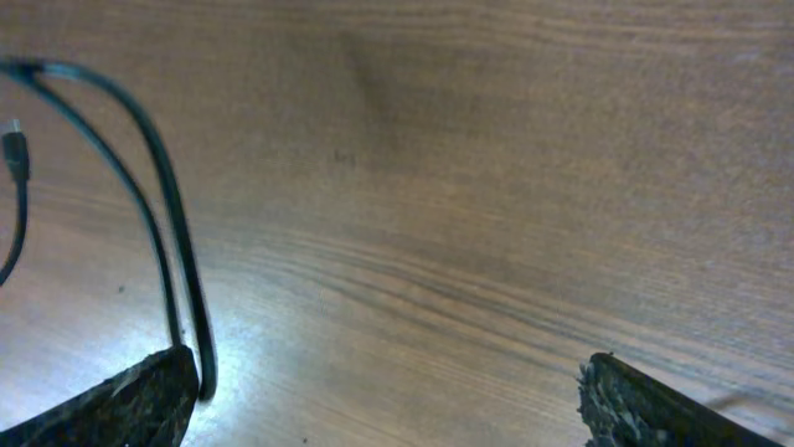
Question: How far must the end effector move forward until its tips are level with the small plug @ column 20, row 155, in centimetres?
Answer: 27.3

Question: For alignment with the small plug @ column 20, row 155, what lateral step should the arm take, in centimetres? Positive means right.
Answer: -33.3

